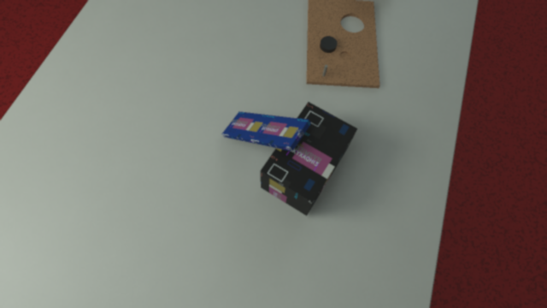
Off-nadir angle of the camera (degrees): 23
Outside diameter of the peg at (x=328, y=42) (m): 0.033
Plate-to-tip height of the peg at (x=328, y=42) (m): 0.010
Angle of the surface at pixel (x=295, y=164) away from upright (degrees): 90
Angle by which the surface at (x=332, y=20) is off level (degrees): 0
